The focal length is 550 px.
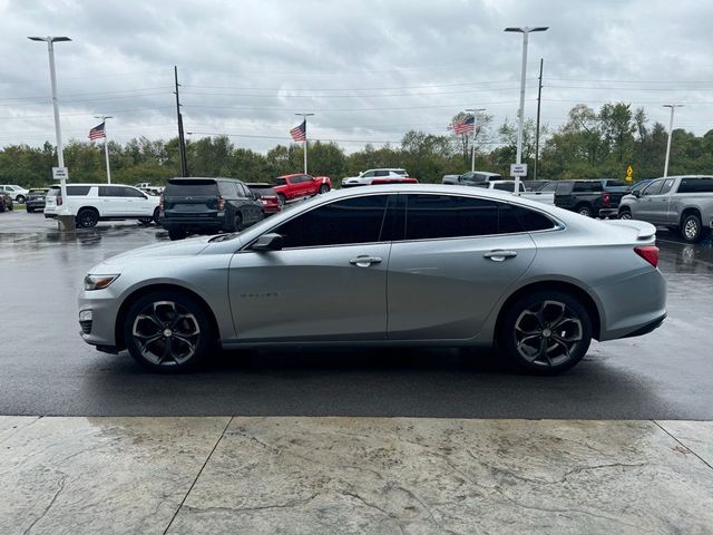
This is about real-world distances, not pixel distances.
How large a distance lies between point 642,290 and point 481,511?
2.78m

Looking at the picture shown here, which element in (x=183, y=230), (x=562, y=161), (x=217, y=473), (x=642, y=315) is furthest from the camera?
(x=562, y=161)

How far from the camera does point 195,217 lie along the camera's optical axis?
1524cm

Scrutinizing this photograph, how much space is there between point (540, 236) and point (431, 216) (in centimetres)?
94

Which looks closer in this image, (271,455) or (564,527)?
(564,527)

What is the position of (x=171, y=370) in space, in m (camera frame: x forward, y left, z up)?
(4.79, 1.60, -0.89)

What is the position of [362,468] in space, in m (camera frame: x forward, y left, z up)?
(3.21, -0.04, -1.16)

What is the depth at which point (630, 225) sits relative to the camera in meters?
5.26

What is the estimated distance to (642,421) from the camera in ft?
12.7

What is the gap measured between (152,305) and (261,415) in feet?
4.83

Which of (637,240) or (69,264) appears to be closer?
(637,240)

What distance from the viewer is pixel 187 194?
15234 millimetres

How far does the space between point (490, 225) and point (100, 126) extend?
39529 mm

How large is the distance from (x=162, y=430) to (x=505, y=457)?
223cm

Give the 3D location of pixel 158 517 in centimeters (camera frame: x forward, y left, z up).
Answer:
(276, 98, -124)

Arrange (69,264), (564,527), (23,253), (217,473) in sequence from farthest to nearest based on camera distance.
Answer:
(23,253), (69,264), (217,473), (564,527)

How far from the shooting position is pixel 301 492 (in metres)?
2.97

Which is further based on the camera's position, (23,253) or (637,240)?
(23,253)

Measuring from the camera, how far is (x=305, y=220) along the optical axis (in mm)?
4777

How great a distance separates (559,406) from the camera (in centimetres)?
416

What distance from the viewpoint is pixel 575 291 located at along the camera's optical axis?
15.4ft

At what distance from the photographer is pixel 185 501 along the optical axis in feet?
9.50

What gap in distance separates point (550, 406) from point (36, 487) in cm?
341
